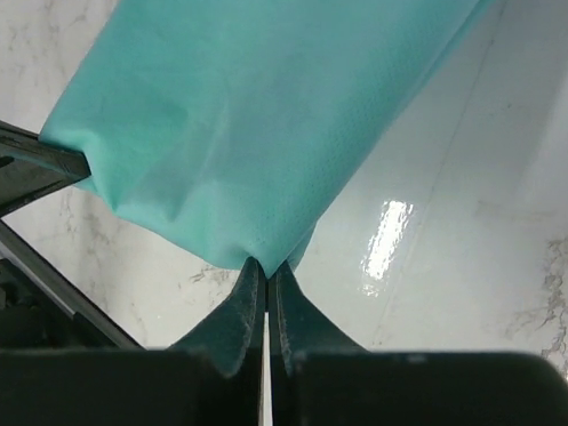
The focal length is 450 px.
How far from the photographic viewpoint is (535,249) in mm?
195

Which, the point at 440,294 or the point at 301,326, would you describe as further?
the point at 440,294

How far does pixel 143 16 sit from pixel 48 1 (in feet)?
0.683

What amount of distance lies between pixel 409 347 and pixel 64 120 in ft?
0.705

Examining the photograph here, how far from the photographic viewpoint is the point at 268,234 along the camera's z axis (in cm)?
13.7

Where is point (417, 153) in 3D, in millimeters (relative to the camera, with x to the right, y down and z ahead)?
(64, -29, 216)

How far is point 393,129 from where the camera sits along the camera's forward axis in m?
0.221

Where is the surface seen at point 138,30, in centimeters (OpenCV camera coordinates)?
(-7.6, -9.6, 23.0)

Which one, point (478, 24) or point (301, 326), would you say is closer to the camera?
point (301, 326)

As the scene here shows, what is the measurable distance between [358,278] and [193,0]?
0.561 feet

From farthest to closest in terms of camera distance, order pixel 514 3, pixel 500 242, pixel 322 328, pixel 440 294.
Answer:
pixel 440 294 > pixel 500 242 > pixel 514 3 > pixel 322 328

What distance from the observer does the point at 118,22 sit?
230 millimetres

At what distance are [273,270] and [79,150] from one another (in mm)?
150

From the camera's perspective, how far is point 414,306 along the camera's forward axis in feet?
0.762

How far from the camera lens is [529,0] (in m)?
0.179

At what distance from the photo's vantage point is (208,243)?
16.2cm

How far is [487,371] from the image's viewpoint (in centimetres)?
3.4

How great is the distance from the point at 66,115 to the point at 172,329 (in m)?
0.194

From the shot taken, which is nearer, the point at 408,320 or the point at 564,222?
the point at 564,222

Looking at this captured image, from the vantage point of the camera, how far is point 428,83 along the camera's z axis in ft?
0.681

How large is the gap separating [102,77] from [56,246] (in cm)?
27.2

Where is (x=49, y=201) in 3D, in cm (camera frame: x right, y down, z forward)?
(-23.1, -1.1, 43.3)

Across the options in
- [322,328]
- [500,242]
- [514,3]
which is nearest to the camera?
[322,328]
